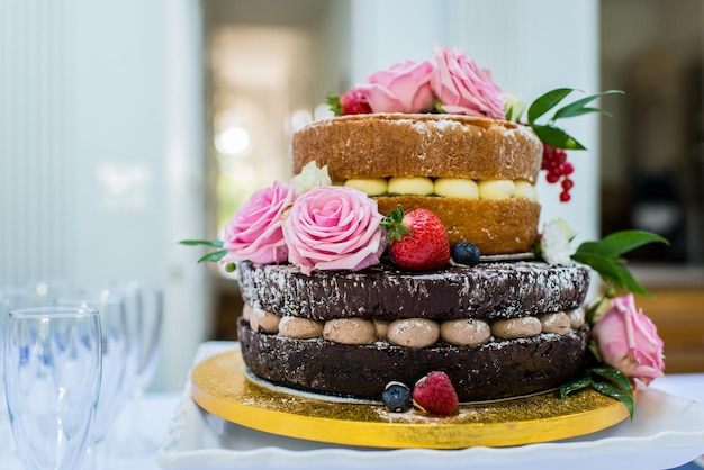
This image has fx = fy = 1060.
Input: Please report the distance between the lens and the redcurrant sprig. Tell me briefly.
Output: It's 0.744 meters away.
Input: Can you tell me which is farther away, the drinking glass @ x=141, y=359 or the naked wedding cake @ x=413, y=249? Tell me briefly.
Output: The drinking glass sits farther back.
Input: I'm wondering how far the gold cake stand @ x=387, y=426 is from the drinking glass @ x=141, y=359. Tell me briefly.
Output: My estimate is 0.255 meters.
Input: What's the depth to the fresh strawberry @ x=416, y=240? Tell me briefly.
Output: The camera is 0.608 meters from the fresh strawberry @ x=416, y=240.
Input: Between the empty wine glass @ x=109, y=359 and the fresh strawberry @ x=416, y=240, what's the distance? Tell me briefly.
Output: Roughly 0.209 meters in a straight line.
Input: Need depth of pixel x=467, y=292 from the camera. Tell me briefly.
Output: It's about 0.612 meters away.
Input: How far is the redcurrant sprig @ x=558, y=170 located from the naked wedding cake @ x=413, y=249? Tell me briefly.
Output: About 0.180 meters.
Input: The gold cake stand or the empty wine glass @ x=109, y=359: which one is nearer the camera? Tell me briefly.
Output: It's the gold cake stand.
